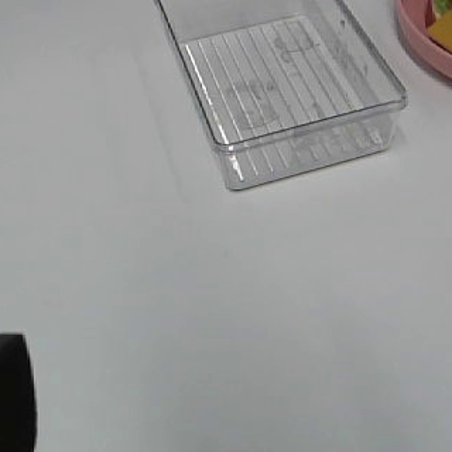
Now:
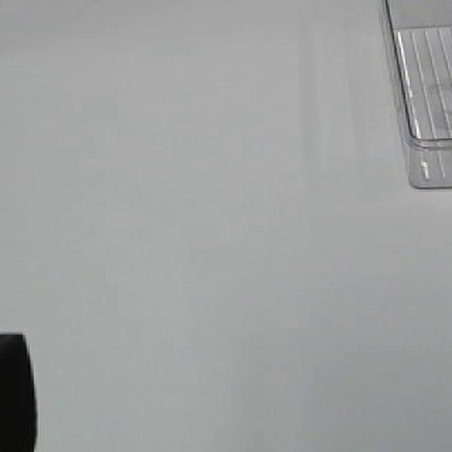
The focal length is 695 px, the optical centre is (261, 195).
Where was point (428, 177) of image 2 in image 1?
[242, 178]
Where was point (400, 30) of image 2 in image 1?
[187, 42]
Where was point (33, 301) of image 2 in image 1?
out of view
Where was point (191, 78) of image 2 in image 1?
out of view
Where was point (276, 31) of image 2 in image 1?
[63, 65]
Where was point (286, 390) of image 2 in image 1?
[148, 423]
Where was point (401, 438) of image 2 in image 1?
[269, 435]
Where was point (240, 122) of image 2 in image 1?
[46, 164]
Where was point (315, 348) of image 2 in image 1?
[169, 372]
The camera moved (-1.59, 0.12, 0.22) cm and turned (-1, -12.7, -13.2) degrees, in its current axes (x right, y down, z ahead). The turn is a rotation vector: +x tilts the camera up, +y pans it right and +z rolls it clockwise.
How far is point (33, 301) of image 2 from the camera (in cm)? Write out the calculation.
Match in image 1: out of view, so can't triangulate
Estimated depth: about 42.3 cm
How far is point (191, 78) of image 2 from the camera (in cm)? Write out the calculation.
Match in image 1: out of view, so can't triangulate
Estimated depth: about 55.0 cm
